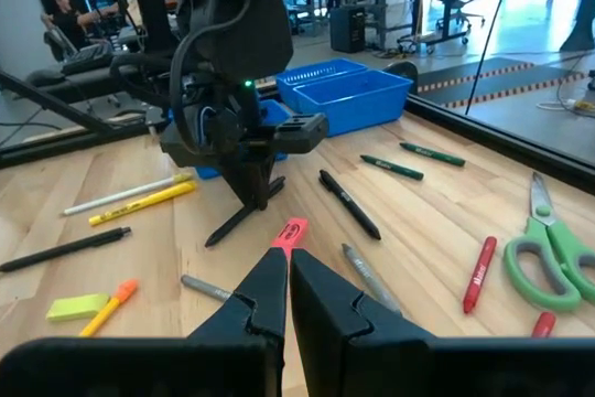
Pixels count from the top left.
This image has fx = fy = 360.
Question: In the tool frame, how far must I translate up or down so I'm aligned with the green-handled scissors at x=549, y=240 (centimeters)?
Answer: Down by 7.5 centimeters

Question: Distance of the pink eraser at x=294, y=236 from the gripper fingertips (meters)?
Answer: 0.233 meters

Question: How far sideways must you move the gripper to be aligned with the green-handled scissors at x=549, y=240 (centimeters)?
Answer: Right by 22.6 centimeters

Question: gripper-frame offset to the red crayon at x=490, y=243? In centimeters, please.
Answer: Right by 18.2 centimeters, down by 7.8 centimeters and forward by 16.6 centimeters

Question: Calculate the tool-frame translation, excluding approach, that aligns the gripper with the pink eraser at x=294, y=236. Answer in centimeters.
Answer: Right by 2.5 centimeters and down by 9.4 centimeters

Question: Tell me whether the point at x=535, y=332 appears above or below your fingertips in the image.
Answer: Below

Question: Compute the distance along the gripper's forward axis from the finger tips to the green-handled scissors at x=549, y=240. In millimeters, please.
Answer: 162 millimeters

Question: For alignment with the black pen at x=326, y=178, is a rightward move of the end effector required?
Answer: Yes

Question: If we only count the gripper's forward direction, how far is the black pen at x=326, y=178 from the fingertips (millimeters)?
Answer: 308 millimeters

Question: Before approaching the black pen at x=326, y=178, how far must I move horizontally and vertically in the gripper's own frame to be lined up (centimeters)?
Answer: Right by 7.1 centimeters and down by 6.6 centimeters

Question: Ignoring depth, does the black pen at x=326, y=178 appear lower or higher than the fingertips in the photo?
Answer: Higher

